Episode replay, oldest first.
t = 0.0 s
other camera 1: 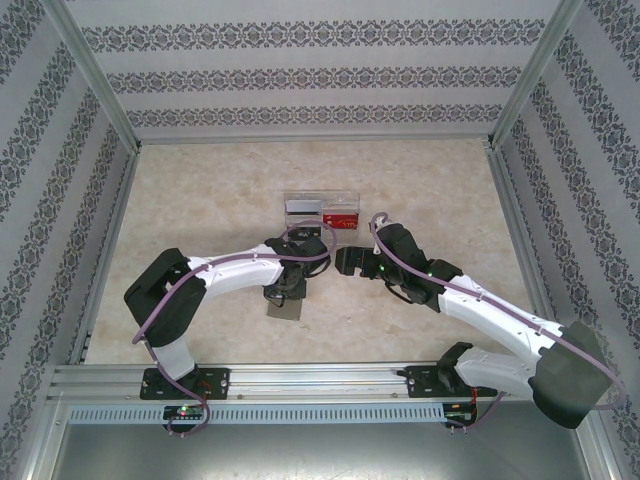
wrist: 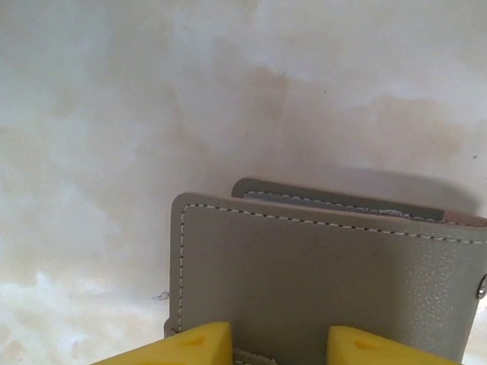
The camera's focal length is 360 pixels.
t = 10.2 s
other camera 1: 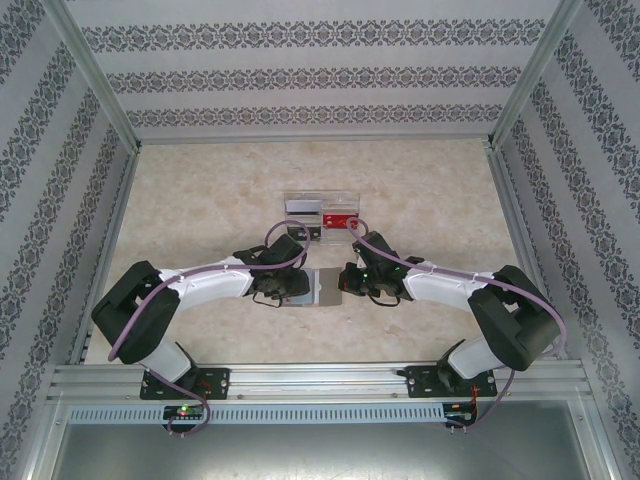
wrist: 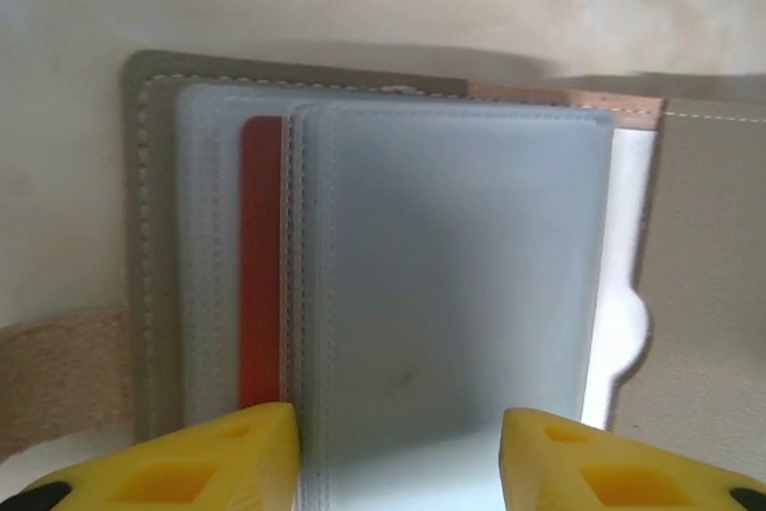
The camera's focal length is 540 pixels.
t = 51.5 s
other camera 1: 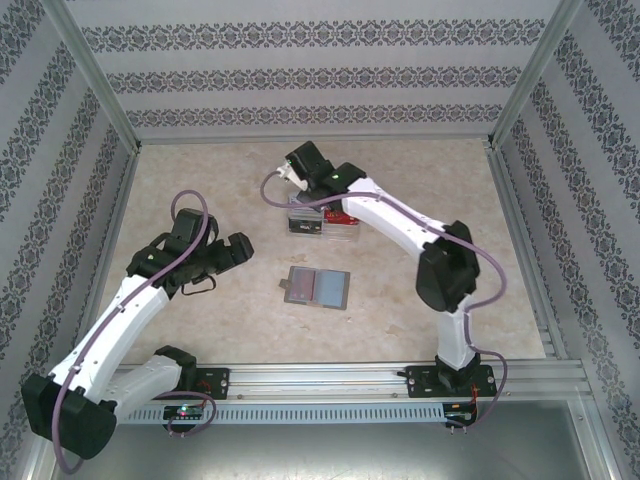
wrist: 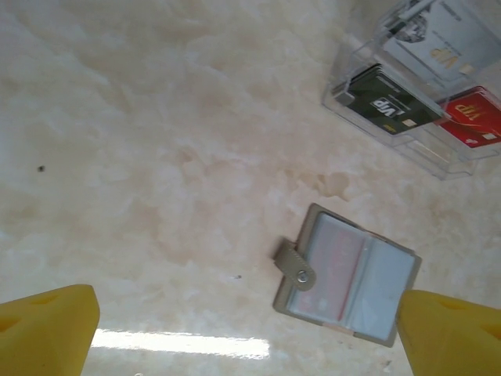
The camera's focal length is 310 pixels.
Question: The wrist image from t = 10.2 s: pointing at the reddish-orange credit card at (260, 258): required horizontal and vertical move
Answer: left: 2.3 cm, up: 3.1 cm

